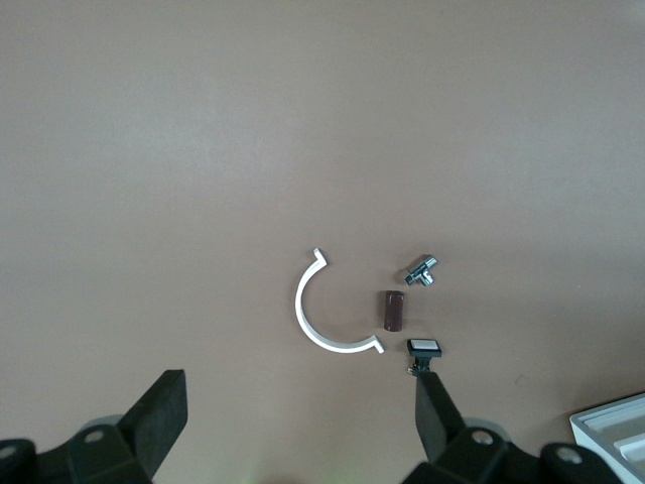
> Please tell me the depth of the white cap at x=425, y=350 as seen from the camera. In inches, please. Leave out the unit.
24.7
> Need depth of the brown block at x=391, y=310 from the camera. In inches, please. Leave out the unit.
24.5
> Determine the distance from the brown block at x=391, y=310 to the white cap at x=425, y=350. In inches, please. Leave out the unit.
3.4
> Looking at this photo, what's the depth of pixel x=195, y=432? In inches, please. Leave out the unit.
27.0
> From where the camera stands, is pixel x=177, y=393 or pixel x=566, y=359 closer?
pixel x=177, y=393
